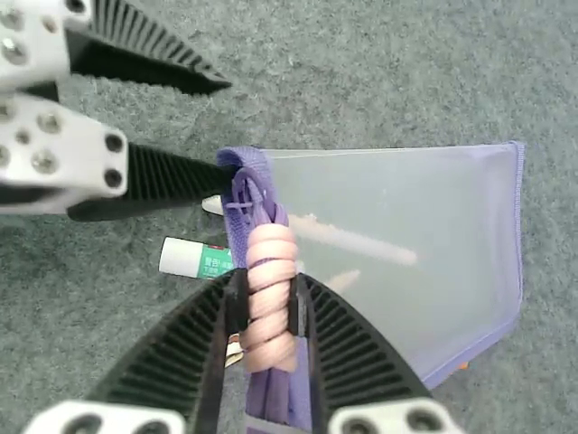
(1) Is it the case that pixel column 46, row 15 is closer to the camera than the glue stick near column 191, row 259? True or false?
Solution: True
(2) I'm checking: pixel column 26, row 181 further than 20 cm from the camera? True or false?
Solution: False
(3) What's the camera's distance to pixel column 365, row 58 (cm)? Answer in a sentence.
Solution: Measured from the camera, pixel column 365, row 58 is 29.7 cm away.
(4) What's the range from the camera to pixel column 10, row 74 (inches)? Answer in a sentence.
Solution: The camera sees pixel column 10, row 74 at a depth of 3.8 in.
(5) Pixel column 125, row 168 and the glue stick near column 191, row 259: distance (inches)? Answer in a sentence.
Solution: The actual distance between pixel column 125, row 168 and the glue stick near column 191, row 259 is close to 4.1 in.
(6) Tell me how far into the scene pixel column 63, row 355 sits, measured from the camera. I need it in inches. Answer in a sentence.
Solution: Pixel column 63, row 355 appears at a camera distance of 8.5 in.
